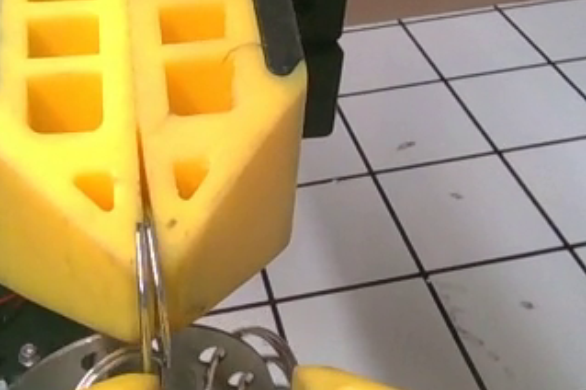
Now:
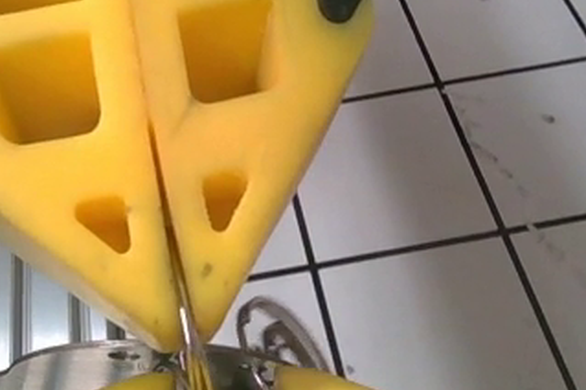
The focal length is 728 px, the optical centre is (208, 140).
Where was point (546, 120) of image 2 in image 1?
[525, 306]
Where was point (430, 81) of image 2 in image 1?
[415, 271]
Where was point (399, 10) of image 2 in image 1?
[383, 207]
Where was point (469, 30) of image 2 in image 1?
[447, 225]
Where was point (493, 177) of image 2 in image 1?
[480, 360]
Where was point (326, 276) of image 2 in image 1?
out of view
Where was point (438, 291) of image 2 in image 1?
out of view
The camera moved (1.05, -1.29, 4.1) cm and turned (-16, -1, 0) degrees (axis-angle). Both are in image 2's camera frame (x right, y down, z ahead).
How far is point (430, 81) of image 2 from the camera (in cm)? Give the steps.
Match in image 1: (415, 271)
Lens distortion: small
Without the rotation = (415, 271) rotated by (16, 1, 0) degrees = (427, 66)
Disparity in y = 66 - 81 = -15 px
Pixels from centre = 66 - 140 = -74 px
Depth = (focal length × move down - pixels from centre × move ahead) / disparity = (728 × (-1.29) - (-74) × 4.1) / (-15) = (-939.12 - (-303.4)) / (-15) = -635.72 / (-15) = 42.4 cm
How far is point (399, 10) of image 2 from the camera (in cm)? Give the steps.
Match in image 1: (383, 207)
Lens distortion: small
Without the rotation = (383, 207) rotated by (16, 1, 0) degrees = (399, 2)
Disparity in y = 2 - 10 = -8 px, too small to triangulate
Estimated depth ≈ 46.6 cm
